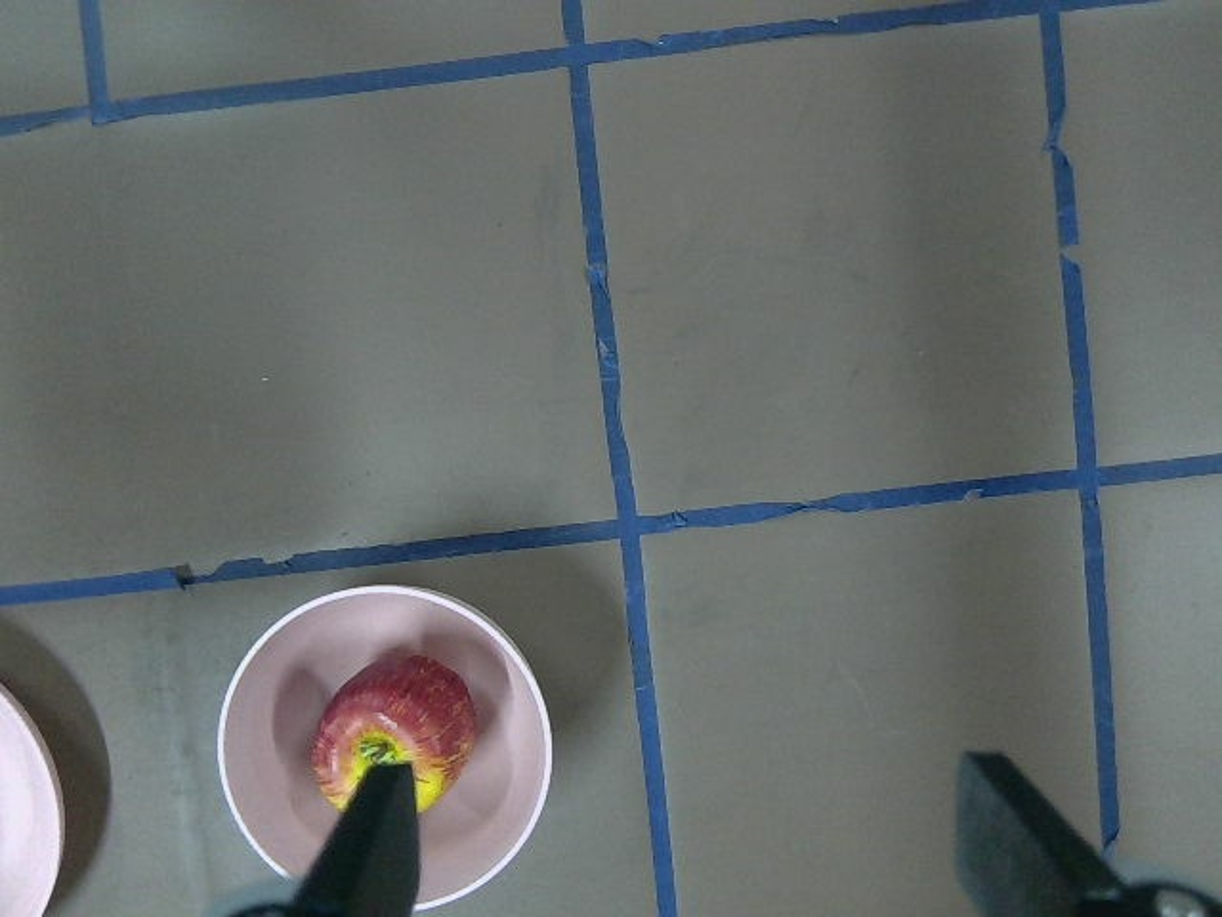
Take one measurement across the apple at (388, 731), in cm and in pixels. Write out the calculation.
True size ~ 7.4 cm
Edges: (318, 730), (476, 734)
Size in the image = sqrt((476 - 318)**2 + (734 - 730)**2) = 158 px
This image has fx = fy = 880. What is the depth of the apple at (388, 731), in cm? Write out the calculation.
Distance = focal length * true size / size in the image = 880 * 7.4 / 158 = 41.2 cm
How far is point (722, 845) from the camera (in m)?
0.465
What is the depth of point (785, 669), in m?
0.458
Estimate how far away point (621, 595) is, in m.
0.457
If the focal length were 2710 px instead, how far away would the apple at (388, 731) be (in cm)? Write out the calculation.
Distance = focal length * true size / size in the image = 2710 * 7.4 / 158 = 126.9 cm
